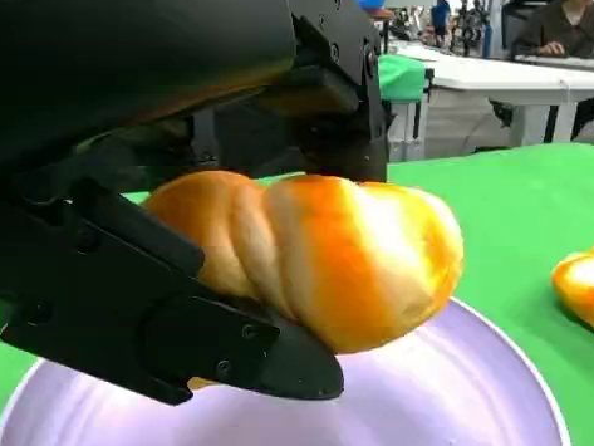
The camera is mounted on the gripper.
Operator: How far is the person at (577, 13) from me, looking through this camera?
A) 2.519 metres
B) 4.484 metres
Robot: A
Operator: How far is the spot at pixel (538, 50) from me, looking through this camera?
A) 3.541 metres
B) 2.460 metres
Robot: B
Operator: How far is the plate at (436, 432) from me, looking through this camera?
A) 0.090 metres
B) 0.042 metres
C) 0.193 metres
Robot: C
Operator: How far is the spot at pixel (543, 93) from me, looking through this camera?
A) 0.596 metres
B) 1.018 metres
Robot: B
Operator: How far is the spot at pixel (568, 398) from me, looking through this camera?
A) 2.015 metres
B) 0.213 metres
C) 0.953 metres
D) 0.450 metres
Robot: B
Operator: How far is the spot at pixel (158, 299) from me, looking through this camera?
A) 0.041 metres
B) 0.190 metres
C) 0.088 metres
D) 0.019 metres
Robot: C
